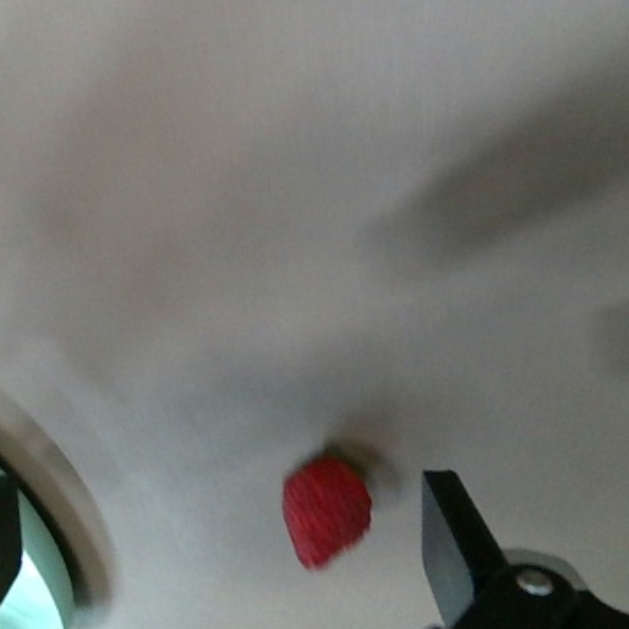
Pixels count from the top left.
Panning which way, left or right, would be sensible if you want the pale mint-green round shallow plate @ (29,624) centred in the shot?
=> Left
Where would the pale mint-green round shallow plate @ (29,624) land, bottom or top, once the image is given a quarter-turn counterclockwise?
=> Bottom
